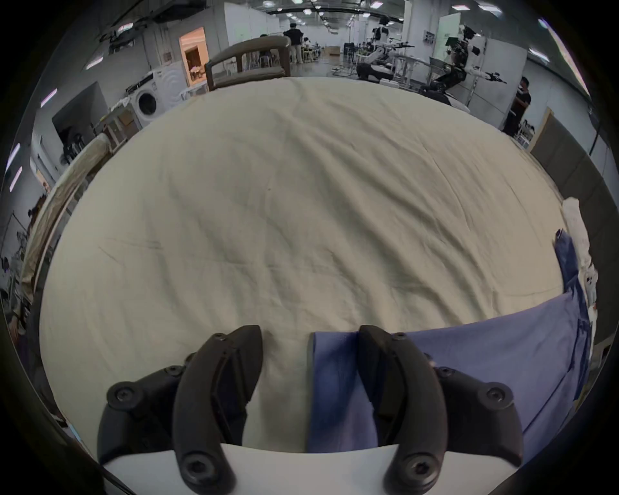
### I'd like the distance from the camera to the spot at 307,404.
about 0.092 m

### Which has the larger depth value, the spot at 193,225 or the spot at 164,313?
the spot at 193,225

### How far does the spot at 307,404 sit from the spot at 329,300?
about 0.076 m

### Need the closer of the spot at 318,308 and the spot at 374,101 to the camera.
the spot at 318,308

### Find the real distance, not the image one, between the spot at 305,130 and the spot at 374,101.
about 0.271 m

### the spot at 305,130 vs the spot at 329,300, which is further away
the spot at 305,130

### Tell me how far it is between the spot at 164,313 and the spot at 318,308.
about 0.130 m

